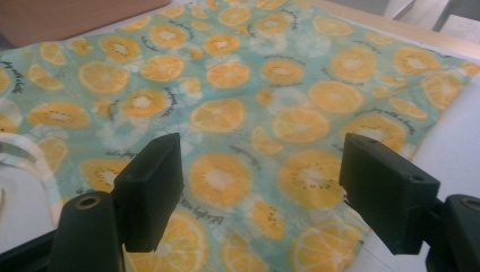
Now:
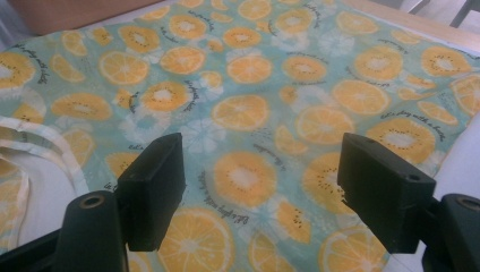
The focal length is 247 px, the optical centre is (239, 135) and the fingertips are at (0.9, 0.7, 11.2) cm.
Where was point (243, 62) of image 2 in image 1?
[222, 69]
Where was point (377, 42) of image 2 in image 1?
[352, 43]
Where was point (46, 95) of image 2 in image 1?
[22, 104]
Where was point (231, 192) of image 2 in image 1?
[206, 193]
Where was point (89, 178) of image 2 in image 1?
[61, 184]
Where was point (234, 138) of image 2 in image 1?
[211, 141]
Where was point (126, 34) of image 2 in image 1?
[106, 44]
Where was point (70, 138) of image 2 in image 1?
[45, 146]
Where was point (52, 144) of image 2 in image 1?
[27, 153]
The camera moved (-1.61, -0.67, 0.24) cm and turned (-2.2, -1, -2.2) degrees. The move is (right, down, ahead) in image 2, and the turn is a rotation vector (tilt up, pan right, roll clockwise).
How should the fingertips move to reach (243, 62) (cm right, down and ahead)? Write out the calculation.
Match in image 1: (222, 69)
Lens distortion: small
Without the rotation = (222, 69) rotated by (2.2, 1, 2.2) degrees = (229, 58)
Shift in x = 229 − 243 = -14 px
Pixels from centre = 229 − 239 = -10 px
Depth = (focal length × move right − pixels from centre × move ahead) ÷ shift = (247 × (-1.61) − (-10) × 0.24) ÷ (-14) = (-397.67 − (-2.4)) ÷ (-14) = -395.27 ÷ (-14) = 28.2 cm
Right of the camera = (x − centre x) × depth ÷ focal length = (243 − 239) × 28.2 ÷ 247 = 0.5 cm
Down from the camera = (y − centre y) × depth ÷ focal length = (62 − 135) × 28.2 ÷ 247 = -8.3 cm
Offset = (right, down, depth) − fingertips = (0.5, -8.3, 28.2) − (0.9, 0.7, 11.2) = (-0.4, -9.0, 17.0) cm
Between the fingers? no
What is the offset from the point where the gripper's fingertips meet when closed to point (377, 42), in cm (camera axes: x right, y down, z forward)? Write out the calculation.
Match in image 1: (352, 43)
Lens distortion: small, but the parallax is too slight for a reliable depth
Estimated depth ≈ 28.1 cm
Right of the camera ≈ 15.9 cm
Down from the camera ≈ -10.7 cm
Offset = (right, down, depth) − fingertips = (15.9, -10.7, 28.1) − (0.9, 0.7, 11.2) = (15.0, -11.4, 16.9) cm
Between the fingers? no
